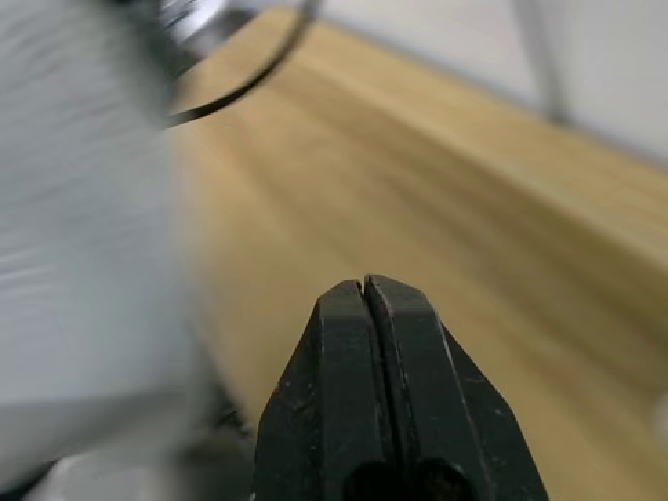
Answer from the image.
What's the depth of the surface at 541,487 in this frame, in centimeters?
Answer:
Depth: 6.1cm.
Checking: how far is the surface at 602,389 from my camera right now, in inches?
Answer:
Somewhere near 10.5in.
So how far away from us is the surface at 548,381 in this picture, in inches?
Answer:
Somewhere near 11.1in.
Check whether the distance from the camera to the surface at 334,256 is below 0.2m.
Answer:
Nope.
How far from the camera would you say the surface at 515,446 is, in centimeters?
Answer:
6.5cm from the camera.
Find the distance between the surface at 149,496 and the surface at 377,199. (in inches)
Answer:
Estimated: 10.6in.
